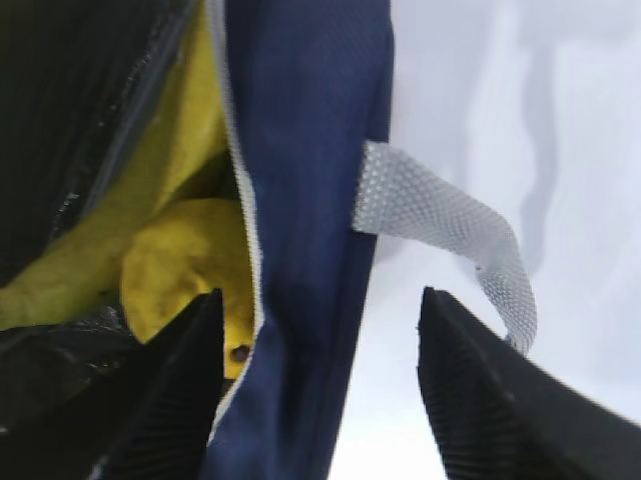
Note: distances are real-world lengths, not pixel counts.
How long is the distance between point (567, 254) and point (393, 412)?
0.469ft

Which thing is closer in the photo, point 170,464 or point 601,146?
point 170,464

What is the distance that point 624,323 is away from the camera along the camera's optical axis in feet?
0.924

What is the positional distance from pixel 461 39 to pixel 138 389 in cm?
31.2

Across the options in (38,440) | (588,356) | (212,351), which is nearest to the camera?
(38,440)

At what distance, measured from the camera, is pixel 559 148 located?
0.984 ft

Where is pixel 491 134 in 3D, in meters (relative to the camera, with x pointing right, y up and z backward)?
(0.106, 0.055, -0.311)

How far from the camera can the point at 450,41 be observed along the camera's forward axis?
32.7 centimetres

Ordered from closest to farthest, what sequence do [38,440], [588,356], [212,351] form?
1. [38,440]
2. [212,351]
3. [588,356]

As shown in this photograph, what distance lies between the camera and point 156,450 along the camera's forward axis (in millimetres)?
77

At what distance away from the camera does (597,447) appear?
0.201 feet

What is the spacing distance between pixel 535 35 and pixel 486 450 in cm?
30.2

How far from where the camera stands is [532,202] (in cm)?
29.9

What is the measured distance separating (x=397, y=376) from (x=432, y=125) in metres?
0.163

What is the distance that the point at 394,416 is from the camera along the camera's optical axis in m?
0.310

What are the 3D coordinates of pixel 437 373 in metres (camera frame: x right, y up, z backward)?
(0.024, -0.032, -0.105)

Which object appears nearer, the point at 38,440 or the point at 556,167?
the point at 38,440

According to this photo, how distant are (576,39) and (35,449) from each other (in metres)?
0.343

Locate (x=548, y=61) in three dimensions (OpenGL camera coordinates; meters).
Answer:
(0.141, 0.100, -0.310)

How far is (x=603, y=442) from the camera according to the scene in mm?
63

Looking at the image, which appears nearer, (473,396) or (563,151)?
(473,396)

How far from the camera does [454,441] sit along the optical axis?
0.096m

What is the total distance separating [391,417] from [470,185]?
15.4cm
